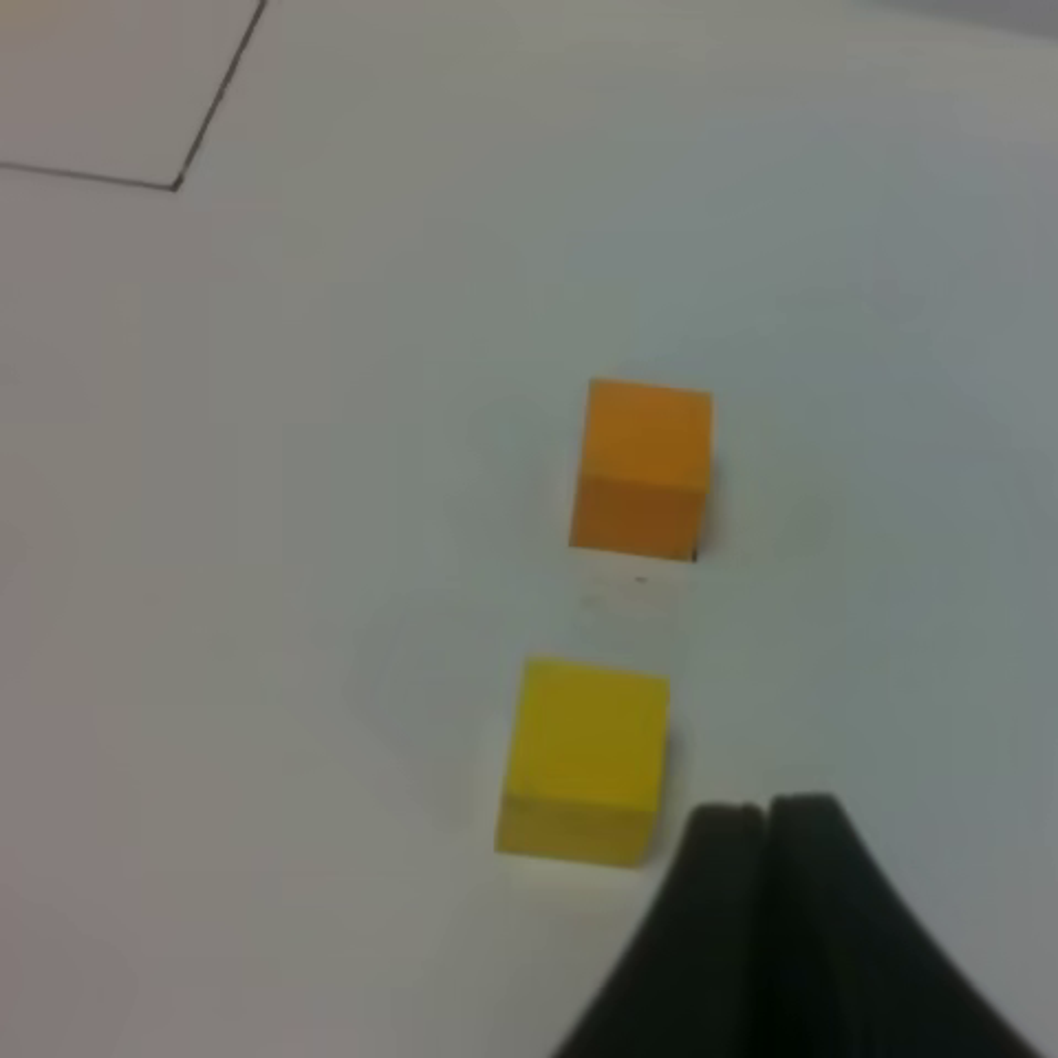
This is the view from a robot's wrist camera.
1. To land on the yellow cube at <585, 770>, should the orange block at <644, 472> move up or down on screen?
Down
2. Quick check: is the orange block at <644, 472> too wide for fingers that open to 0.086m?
No
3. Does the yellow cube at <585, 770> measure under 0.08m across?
Yes
